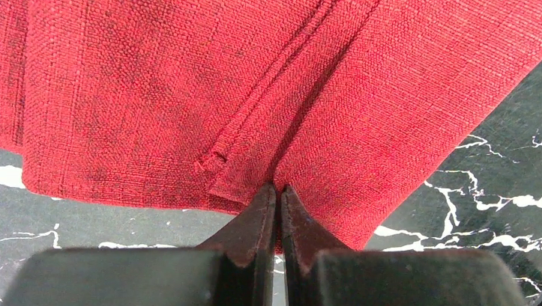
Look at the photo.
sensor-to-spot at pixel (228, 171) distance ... 13.2 centimetres
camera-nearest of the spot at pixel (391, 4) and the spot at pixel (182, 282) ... the spot at pixel (182, 282)
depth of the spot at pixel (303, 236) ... 8.5 centimetres
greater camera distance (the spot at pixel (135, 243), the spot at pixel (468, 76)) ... the spot at pixel (135, 243)
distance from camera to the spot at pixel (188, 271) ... 3.3 centimetres
